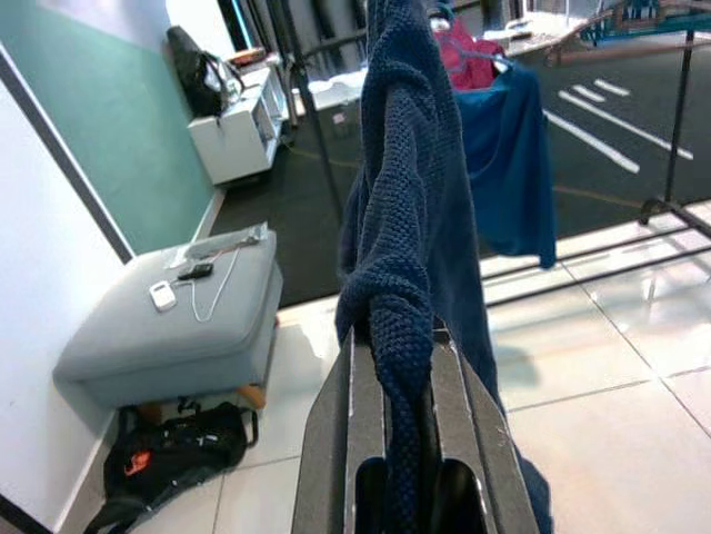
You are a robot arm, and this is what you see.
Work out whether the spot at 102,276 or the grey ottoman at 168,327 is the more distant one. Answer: Looks like the spot at 102,276.
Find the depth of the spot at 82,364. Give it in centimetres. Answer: About 107.7 cm.
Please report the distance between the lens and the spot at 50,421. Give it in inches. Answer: Estimated at 41.0 in.
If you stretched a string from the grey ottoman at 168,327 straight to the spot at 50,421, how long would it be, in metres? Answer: My estimate is 0.347 m.
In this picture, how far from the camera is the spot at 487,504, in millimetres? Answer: Roughly 62 mm from the viewpoint.
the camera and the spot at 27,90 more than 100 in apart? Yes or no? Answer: No.
